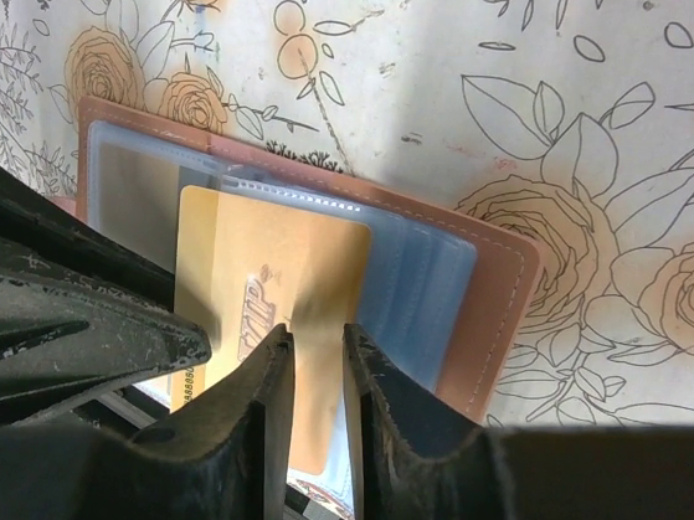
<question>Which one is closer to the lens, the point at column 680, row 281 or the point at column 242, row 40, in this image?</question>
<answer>The point at column 680, row 281.</answer>
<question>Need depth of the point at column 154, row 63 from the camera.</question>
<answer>16.7 centimeters.</answer>
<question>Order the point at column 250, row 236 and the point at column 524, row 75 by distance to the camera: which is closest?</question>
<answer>The point at column 524, row 75.</answer>
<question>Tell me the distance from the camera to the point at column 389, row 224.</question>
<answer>13.8 centimeters.</answer>
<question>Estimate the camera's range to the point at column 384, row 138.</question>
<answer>13.9 centimeters.</answer>
